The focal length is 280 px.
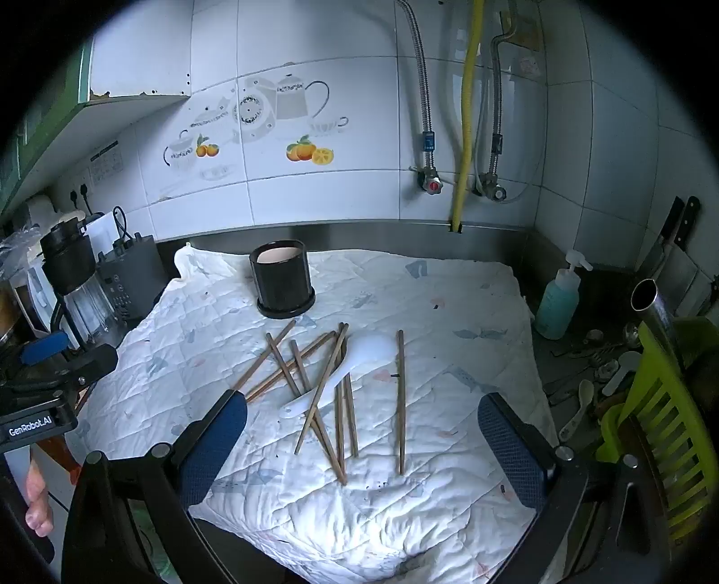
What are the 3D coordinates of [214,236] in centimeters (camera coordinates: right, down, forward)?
(-35.2, -17.6, 57.7)

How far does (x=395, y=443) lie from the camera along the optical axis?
0.282m

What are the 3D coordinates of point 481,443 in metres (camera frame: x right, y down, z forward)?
(0.141, 0.157, 0.272)

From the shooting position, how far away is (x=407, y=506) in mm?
217

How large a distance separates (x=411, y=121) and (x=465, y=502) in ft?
2.004

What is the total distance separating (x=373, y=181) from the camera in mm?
524

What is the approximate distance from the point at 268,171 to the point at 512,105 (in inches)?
21.32

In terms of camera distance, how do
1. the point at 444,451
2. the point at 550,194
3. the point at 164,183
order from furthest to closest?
the point at 164,183
the point at 550,194
the point at 444,451

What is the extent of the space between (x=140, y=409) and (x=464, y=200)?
721 millimetres

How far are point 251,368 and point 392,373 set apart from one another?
206 mm

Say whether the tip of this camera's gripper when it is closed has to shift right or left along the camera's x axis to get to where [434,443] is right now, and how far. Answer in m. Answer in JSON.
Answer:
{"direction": "right", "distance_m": 0.082}

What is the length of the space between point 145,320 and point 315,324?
0.410 m

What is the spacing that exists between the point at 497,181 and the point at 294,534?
2.231 feet

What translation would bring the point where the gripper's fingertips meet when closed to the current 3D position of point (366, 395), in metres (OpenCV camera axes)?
(0.006, 0.073, 0.212)

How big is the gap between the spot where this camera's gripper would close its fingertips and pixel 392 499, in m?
0.181

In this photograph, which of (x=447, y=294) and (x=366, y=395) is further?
(x=447, y=294)

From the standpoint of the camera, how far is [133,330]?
1.478ft

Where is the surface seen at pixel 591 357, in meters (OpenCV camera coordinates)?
(0.415, 0.087, 0.362)

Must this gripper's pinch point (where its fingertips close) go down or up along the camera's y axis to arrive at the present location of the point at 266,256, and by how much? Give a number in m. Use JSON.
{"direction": "up", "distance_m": 0.137}

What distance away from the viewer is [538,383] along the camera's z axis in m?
0.334

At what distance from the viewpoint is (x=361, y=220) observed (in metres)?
0.559

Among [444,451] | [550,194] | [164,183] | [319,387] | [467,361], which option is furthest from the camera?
[164,183]

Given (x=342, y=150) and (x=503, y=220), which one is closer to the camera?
(x=342, y=150)

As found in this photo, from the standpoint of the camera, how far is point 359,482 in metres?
0.243

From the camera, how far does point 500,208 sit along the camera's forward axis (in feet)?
1.731

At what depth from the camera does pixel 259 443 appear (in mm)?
281

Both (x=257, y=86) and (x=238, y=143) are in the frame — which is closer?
(x=257, y=86)
